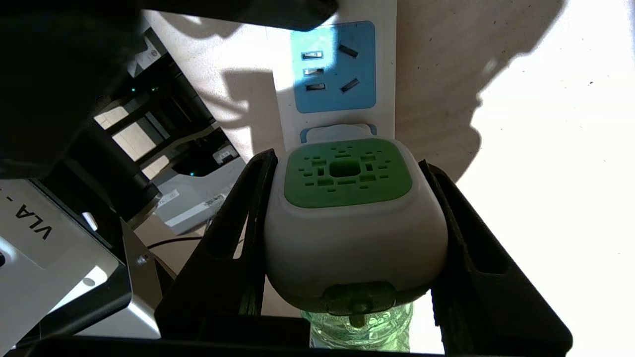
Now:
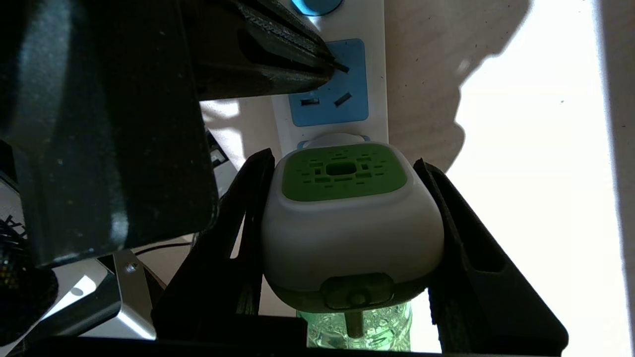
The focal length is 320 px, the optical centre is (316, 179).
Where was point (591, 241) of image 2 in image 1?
[626, 242]
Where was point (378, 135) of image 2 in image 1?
[384, 125]
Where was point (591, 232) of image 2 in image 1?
[627, 233]
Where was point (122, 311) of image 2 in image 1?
[132, 302]
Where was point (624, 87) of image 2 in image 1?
out of view
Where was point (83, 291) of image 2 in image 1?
[95, 282]
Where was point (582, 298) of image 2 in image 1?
[613, 303]
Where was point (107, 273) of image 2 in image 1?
[118, 264]
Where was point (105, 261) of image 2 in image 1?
[117, 252]
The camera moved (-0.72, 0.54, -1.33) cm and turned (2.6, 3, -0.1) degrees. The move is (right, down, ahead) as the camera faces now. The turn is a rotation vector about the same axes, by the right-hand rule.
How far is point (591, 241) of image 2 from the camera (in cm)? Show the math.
Same point in image 1: (626, 242)
Lens distortion: too large to triangulate
Depth: about 19.8 cm
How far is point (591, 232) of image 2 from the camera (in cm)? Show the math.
Same point in image 1: (627, 233)
Lens distortion: small
Without the rotation = (627, 233) rotated by (-2.6, -3, 0.1) degrees = (598, 246)
Disparity in y = 246 - 232 = 14 px
Pixels from centre = 246 - 179 = 67 px
Depth = (focal length * move down - pixels from centre * move ahead) / disparity = (320 * 0.54 - 67 * (-1.33)) / 14 = (172.8 - (-89.11)) / 14 = 261.91 / 14 = 18.7 cm
